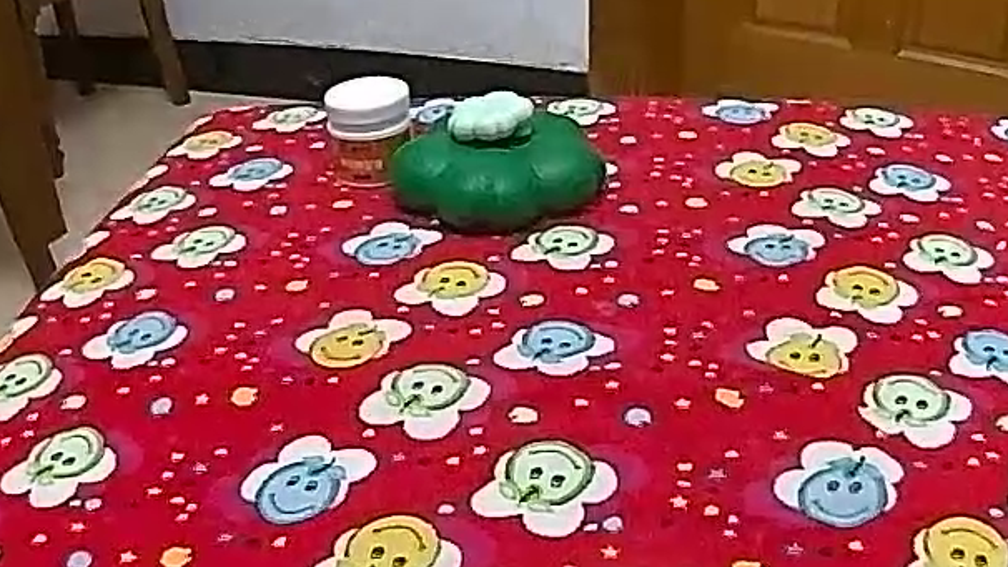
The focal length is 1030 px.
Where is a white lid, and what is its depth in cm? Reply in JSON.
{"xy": [368, 97], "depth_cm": 45.8}
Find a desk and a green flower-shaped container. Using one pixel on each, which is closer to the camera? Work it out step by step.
Desk: at (699, 423), depth: about 31.9 cm
Green flower-shaped container: at (499, 165), depth: about 43.5 cm
Comparison: 31.9 < 43.5
Answer: desk
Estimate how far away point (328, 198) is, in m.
0.462
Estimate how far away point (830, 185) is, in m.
0.464
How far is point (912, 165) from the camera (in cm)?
48.8
